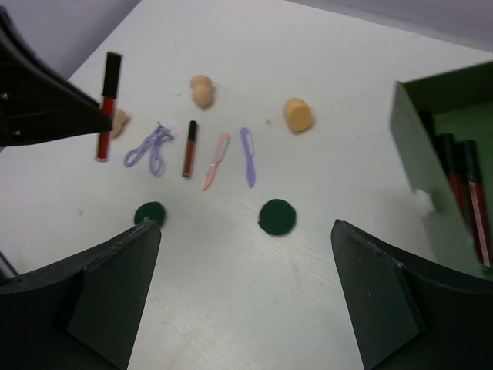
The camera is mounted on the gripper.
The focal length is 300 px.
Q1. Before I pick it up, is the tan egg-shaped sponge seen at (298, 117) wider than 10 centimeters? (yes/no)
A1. no

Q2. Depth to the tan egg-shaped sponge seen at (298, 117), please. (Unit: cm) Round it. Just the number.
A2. 45

